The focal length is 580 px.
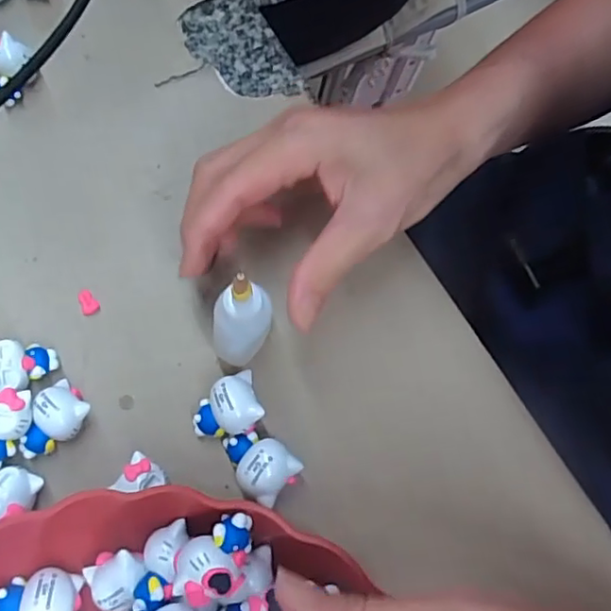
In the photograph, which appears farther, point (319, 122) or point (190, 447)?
point (190, 447)

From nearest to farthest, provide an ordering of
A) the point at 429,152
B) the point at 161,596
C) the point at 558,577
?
1. the point at 161,596
2. the point at 429,152
3. the point at 558,577

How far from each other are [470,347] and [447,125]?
11.0cm

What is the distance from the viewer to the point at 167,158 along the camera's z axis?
0.998 feet

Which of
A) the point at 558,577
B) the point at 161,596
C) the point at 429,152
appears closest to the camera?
the point at 161,596

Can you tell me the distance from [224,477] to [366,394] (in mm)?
84

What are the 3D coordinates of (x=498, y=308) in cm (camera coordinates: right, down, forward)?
(12.0, 0.1, 39.6)

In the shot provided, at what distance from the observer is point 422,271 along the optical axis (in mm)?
311

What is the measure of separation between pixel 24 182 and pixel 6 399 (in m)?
0.123

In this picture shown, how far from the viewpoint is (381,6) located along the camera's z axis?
0.548m

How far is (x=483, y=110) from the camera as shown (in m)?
0.277

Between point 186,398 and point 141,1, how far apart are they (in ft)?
0.785

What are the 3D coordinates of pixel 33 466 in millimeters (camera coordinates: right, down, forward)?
(-123, 73, 248)

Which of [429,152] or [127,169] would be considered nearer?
[429,152]

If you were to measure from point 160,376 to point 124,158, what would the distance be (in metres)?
0.122

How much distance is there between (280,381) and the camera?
0.302 meters

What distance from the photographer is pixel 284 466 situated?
253mm

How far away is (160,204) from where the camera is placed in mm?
299

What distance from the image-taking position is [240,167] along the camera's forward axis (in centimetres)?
23.1

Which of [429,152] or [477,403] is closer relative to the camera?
[429,152]

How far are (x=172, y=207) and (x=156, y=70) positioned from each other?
86 millimetres

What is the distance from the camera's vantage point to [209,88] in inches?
12.35

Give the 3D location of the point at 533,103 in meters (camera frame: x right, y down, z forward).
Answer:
(0.106, -0.097, 0.293)
